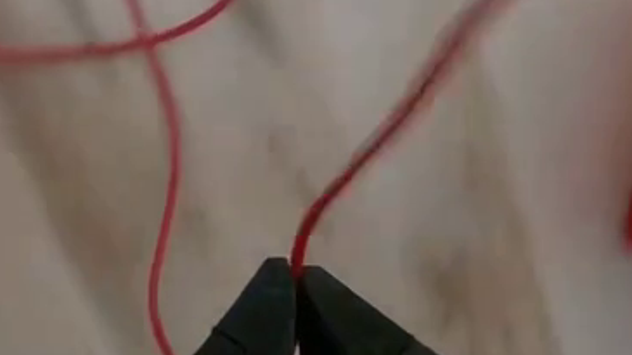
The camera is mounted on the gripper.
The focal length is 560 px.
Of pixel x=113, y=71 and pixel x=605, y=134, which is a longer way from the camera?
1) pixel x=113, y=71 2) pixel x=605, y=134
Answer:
2)
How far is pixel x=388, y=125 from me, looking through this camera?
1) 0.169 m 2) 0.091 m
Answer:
1)
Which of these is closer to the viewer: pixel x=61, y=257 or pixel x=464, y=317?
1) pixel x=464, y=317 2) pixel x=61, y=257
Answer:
2)
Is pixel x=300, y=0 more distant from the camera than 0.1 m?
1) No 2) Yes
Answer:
2)
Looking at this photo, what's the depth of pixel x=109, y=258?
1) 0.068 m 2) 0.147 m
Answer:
2)
